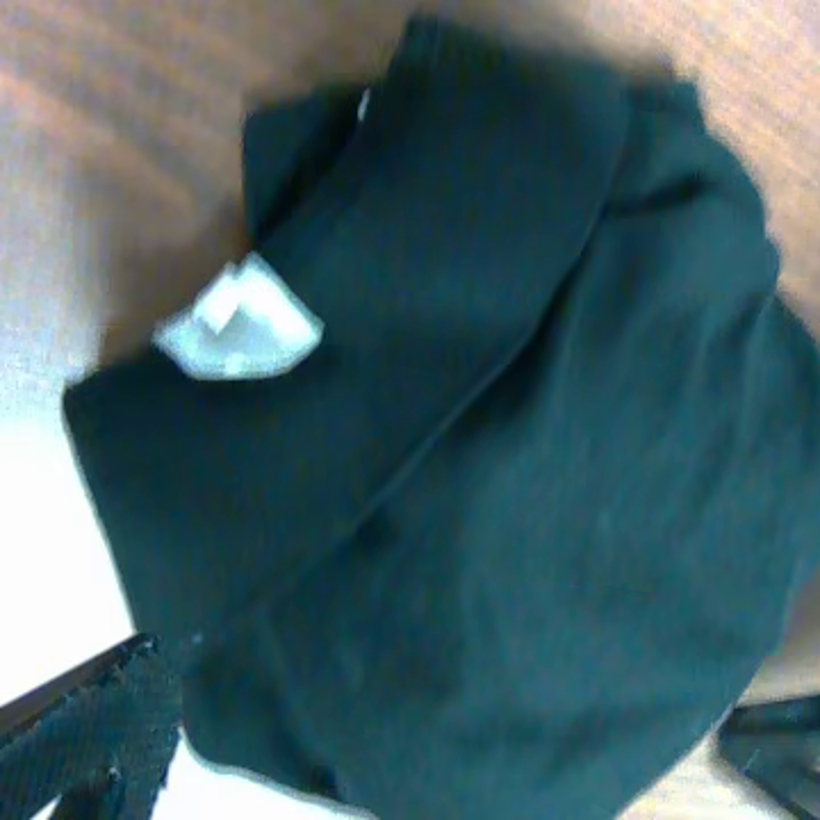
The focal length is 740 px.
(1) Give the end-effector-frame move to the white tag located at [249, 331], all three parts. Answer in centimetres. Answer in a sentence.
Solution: The move that takes the tool tip to the white tag located at [249, 331], in its own frame, is 7 cm left, 1 cm up and 10 cm forward.
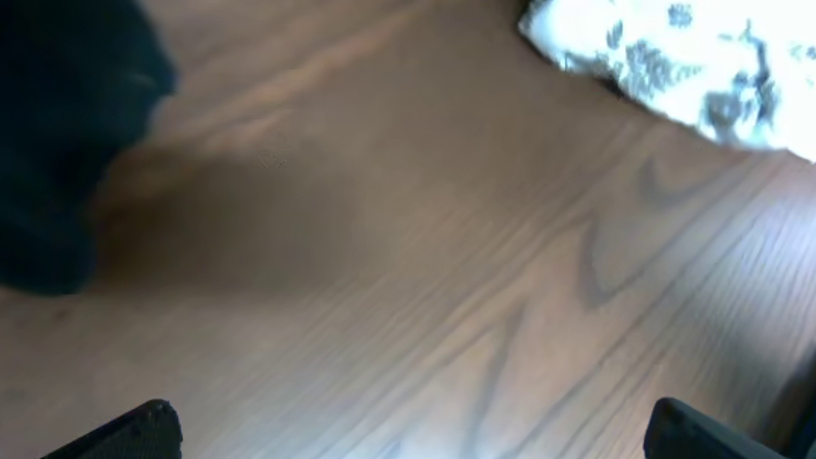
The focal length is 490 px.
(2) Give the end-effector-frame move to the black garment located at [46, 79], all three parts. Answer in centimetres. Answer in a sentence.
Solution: The move that takes the tool tip to the black garment located at [46, 79], in its own frame, is 19 cm left, 4 cm up and 19 cm forward.
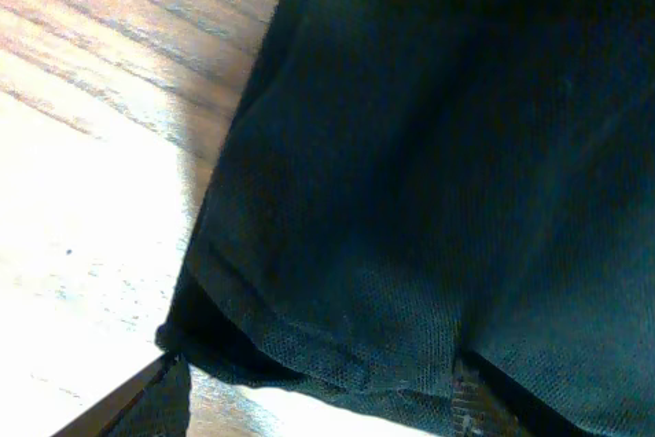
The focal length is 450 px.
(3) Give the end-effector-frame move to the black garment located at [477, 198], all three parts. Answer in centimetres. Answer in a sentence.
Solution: The move that takes the tool tip to the black garment located at [477, 198], in its own frame, is 3 cm right, 4 cm up and 1 cm forward.
